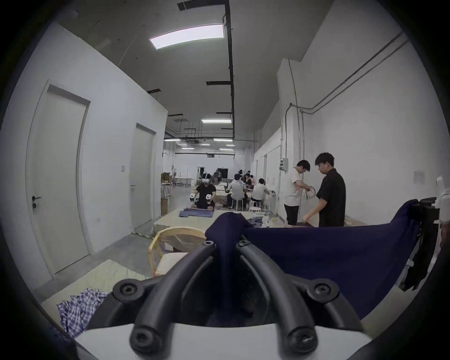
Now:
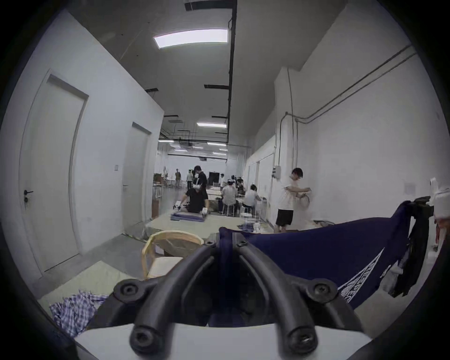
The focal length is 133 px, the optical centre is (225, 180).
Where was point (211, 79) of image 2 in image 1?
[212, 76]
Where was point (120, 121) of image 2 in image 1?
[124, 123]
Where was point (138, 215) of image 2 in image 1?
[148, 214]
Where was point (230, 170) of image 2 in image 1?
[238, 165]
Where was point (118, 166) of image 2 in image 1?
[125, 167]
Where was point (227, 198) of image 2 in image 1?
[236, 193]
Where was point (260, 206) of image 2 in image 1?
[269, 199]
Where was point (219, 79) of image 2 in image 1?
[220, 75]
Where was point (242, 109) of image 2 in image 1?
[246, 103]
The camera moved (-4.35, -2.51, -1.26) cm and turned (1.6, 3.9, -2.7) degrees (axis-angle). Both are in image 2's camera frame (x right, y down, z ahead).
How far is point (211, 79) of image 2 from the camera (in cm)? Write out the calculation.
Match in image 1: (212, 76)
Lens distortion: too large to triangulate
Estimated depth ≈ 425.2 cm
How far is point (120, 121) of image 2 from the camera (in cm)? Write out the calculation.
Match in image 1: (124, 123)
Lens distortion: too large to triangulate
Estimated depth ≈ 174.4 cm
